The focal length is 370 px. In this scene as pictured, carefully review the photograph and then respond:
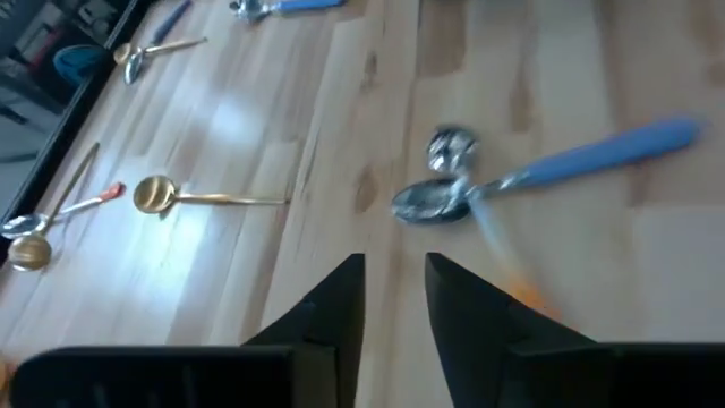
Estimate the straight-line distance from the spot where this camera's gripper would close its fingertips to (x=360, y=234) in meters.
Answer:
0.145

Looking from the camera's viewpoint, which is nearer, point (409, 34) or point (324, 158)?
point (324, 158)

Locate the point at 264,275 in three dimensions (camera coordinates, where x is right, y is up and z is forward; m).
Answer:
(-0.074, -0.051, 0.272)

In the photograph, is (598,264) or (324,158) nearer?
(598,264)

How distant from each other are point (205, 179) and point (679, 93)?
36.6 cm

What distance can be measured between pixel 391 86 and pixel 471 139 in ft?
0.306

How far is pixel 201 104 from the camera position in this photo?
0.418 metres

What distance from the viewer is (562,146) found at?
223 millimetres

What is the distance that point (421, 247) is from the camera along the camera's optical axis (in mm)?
231

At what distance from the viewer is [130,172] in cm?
41.6

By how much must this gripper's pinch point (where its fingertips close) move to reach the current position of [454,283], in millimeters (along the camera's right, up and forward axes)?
(10, 2, -27)

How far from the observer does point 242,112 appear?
1.234 feet

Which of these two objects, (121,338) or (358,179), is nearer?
(358,179)

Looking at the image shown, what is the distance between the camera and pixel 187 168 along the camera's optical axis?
0.374 metres

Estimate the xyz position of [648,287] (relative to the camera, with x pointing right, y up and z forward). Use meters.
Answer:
(0.136, -0.039, 0.174)

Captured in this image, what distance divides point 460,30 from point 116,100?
48.5cm

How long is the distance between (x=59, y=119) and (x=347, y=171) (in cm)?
55.1

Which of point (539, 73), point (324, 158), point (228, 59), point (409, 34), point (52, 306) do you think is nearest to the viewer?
point (539, 73)

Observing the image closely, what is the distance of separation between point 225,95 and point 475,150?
0.290 metres

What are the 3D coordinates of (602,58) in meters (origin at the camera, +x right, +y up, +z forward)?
(0.155, 0.097, 0.238)

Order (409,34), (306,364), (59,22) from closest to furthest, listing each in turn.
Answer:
(306,364) → (409,34) → (59,22)

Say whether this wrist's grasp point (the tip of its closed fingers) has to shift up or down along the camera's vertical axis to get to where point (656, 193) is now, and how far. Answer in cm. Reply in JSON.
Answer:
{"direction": "up", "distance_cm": 2.6}

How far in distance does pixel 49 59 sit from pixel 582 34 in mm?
728

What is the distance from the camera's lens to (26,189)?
470 mm

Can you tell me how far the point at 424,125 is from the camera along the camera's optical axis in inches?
10.76

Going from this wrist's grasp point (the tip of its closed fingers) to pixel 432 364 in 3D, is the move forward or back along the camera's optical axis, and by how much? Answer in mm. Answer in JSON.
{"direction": "forward", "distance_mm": 89}

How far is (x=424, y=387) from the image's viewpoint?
0.639ft
